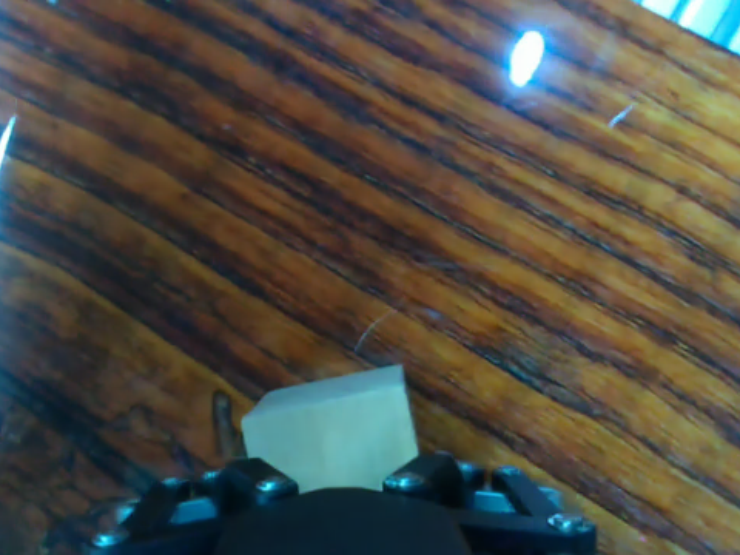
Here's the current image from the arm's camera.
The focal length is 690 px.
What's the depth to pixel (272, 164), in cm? Close to 30 cm.
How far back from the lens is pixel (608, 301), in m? Its depth is about 0.29 m.
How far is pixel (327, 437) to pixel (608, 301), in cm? About 13 cm apart.
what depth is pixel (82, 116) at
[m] Its depth is about 0.30 m.
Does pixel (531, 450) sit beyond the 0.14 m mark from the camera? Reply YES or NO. YES
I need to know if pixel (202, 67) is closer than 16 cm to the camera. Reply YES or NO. NO
